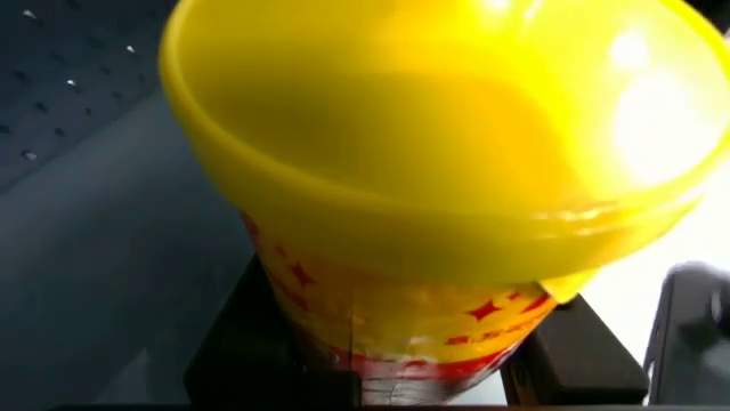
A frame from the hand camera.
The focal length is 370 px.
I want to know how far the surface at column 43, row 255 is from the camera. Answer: 241 mm
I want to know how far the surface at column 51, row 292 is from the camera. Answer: 230 mm
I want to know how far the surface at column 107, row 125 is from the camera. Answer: 298 mm
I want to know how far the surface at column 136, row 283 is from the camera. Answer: 239 mm
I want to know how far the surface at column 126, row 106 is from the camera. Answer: 304 mm
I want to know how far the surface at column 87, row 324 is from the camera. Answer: 223 mm
